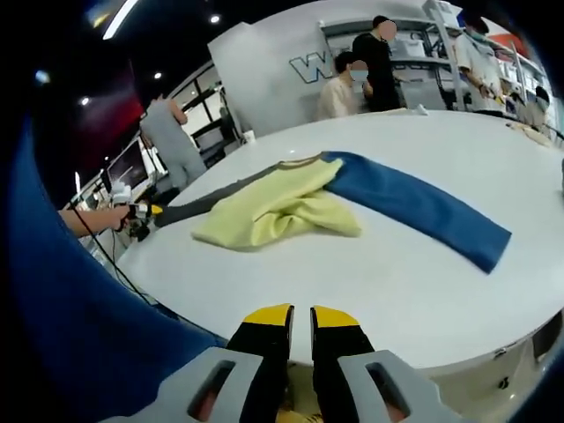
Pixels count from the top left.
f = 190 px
nearer the camera, pixel <240, 274> or pixel <219, 212>: pixel <240, 274>
3D distance between pixel <289, 91> and pixel <306, 181> (m): 2.665
pixel <240, 236> vs pixel <280, 91> closest: pixel <240, 236>
pixel <306, 181>/pixel <289, 91> closer to camera: pixel <306, 181>
Distance (pixel <240, 236>, pixel <240, 274>) (m): 0.076
pixel <254, 170> range from camera (m): 0.590
pixel <254, 170> ↔ pixel <280, 91> distance (m): 2.457
